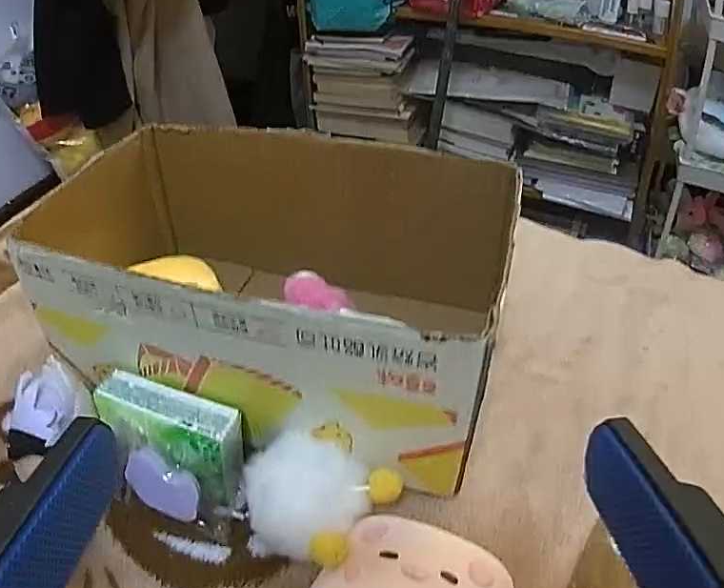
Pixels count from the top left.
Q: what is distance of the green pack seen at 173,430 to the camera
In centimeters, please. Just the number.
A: 26.5
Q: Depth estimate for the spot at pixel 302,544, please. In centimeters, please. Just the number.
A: 23.7
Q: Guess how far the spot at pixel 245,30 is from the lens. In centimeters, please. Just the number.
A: 113.3
